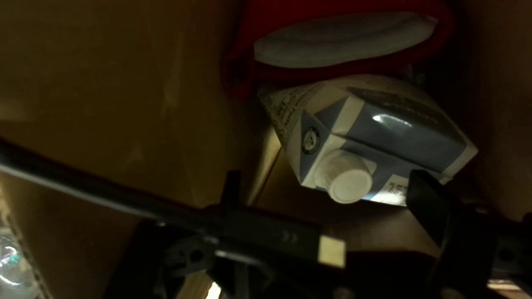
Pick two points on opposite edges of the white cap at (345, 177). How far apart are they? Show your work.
Real size ≈ 3.1 cm
Edges: (323, 157), (365, 195)
Apparent size = √((365 − 323)² + (195 − 157)²) = 57 px
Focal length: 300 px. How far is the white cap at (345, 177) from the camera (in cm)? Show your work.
Depth = focal length × real size / apparent size = 300 × 3.1 / 57 = 16.3 cm
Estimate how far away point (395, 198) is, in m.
0.192
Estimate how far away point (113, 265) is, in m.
0.108
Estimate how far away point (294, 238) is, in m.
0.089
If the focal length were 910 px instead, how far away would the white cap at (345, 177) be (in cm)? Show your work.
Depth = focal length × real size / apparent size = 910 × 3.1 / 57 = 49.5 cm
